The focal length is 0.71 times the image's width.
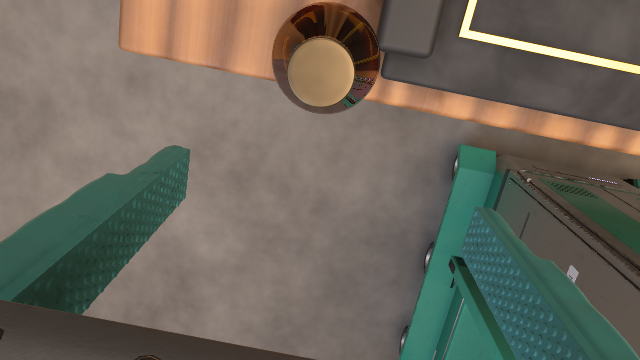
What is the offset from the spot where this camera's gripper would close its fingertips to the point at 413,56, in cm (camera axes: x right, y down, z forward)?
(7.8, -11.8, 19.4)

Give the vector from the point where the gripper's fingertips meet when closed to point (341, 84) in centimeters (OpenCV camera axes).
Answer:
(0.6, -5.4, 0.1)

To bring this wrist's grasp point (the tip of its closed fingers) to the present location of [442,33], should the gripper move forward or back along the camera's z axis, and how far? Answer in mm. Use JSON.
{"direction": "forward", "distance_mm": 207}

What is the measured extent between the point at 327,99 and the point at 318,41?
2.6 cm

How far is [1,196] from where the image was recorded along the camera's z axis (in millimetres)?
1329

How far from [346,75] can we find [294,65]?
2.4 cm

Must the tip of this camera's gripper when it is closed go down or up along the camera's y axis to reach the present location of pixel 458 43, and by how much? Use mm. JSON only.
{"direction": "up", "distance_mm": 134}

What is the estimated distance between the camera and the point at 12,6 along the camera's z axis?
1.156 metres

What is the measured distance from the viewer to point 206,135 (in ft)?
4.082

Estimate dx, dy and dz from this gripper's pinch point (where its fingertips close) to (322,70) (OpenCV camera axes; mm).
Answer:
(-3, -60, 0)

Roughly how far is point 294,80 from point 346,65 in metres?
0.025

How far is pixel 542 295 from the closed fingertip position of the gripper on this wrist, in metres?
0.098

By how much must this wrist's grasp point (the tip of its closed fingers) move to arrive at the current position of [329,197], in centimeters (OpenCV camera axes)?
(2.3, 3.9, 108.0)

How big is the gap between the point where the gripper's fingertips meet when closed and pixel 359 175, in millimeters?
1060

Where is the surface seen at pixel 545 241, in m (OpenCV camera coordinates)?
(0.386, 0.105, 0.783)

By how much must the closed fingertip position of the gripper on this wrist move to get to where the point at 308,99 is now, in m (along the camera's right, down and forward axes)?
(-0.009, -0.047, 0.004)

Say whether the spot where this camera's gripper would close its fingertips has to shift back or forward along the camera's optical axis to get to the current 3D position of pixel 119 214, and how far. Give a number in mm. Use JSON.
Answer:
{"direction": "back", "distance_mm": 70}

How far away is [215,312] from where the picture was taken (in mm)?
1428

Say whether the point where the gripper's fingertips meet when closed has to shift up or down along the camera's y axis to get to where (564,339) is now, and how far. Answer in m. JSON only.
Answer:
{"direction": "down", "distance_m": 0.033}

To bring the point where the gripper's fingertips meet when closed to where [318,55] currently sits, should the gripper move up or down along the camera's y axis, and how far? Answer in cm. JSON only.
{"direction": "up", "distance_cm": 6.6}
